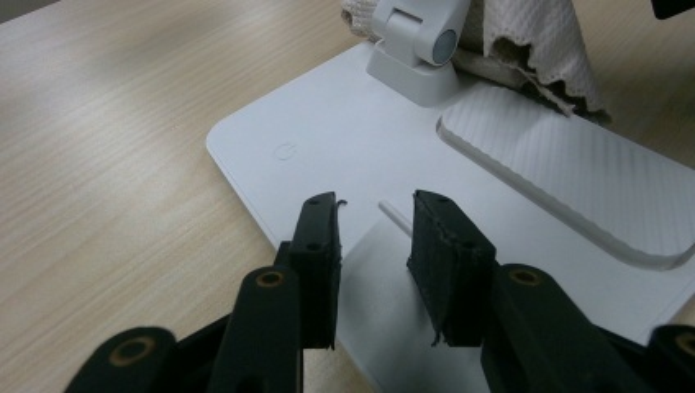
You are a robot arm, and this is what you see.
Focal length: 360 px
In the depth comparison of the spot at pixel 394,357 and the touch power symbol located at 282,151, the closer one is the spot at pixel 394,357.
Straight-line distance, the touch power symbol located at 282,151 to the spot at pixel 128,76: 16.2 cm.
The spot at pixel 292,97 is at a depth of 17.4 cm.
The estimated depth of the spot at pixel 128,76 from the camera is 24.1 cm.
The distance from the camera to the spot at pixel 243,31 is 26.1 cm.
